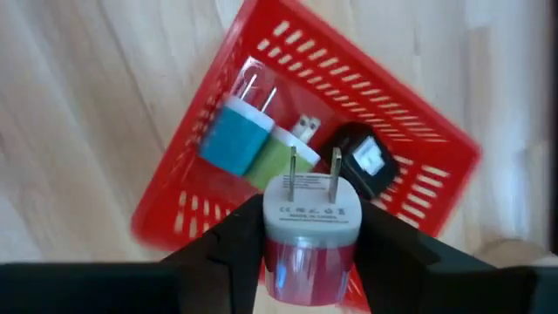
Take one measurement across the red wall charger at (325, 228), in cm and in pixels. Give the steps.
Actual size ≈ 2.7 cm
Endpoints: (266, 231), (360, 227)
Size in the image = √((360 - 266)² + (231 - 227)²) = 94 px
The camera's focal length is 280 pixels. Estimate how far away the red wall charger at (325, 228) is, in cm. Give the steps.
Depth = focal length × actual size / size in the image = 280 × 2.7 / 94 = 8.0 cm
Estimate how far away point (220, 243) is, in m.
0.067
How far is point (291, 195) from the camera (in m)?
0.087
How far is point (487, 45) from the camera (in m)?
0.221
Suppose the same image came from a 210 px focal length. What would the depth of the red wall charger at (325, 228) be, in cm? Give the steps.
Depth = focal length × actual size / size in the image = 210 × 2.7 / 94 = 6.0 cm
